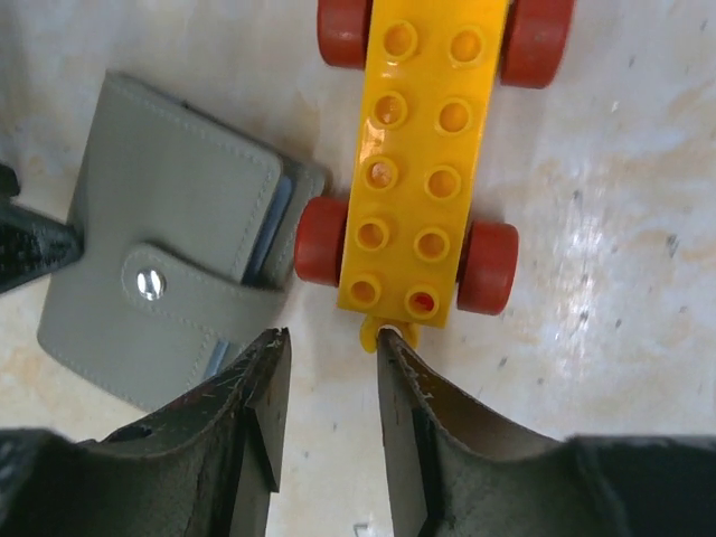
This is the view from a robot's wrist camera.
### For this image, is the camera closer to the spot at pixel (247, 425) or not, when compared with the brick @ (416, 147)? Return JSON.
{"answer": true}

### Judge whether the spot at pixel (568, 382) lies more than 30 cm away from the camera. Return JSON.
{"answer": false}

